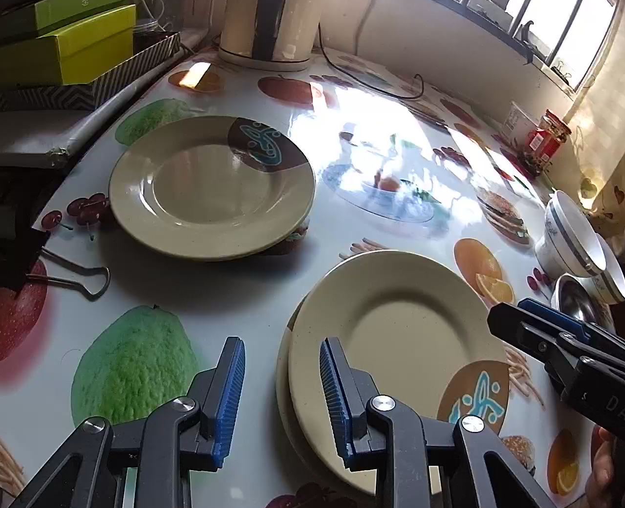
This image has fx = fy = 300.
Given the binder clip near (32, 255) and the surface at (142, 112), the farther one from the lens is the surface at (142, 112).
